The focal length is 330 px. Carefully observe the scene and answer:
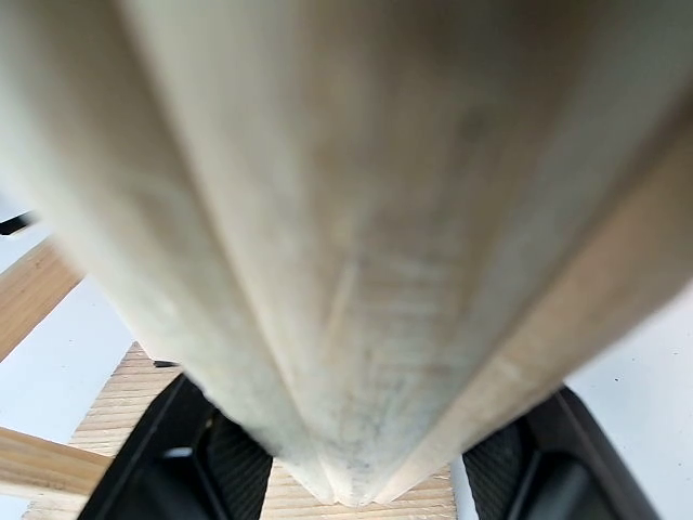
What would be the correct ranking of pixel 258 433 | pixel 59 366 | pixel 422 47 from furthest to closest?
pixel 59 366 > pixel 258 433 > pixel 422 47

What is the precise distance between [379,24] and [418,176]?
1.4 cm

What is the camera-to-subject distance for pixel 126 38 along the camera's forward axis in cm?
3.2

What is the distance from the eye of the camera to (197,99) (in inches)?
1.35

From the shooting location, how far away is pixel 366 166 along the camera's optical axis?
3.5 cm

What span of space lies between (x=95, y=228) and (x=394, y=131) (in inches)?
1.49

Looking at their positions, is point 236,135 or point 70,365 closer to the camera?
point 236,135

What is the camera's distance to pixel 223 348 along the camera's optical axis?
49 millimetres

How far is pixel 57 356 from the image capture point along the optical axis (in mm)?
275

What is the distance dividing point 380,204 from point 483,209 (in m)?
0.012

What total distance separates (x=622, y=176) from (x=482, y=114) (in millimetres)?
20

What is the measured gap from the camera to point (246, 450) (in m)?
0.064

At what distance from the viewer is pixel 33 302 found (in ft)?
0.485

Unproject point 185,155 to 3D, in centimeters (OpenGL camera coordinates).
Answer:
(-1.9, 1.4, -3.7)

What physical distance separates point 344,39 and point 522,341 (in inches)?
1.70

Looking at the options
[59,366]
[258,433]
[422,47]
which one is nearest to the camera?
[422,47]

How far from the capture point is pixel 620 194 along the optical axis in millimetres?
40

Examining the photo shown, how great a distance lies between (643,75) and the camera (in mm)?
35

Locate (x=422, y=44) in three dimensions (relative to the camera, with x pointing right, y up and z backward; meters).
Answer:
(0.006, 0.022, -0.031)

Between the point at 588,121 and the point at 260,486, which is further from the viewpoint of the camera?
the point at 260,486

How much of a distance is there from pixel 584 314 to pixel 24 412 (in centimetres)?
34.7

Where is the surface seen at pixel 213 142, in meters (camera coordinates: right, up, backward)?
(-0.016, 0.015, -0.037)
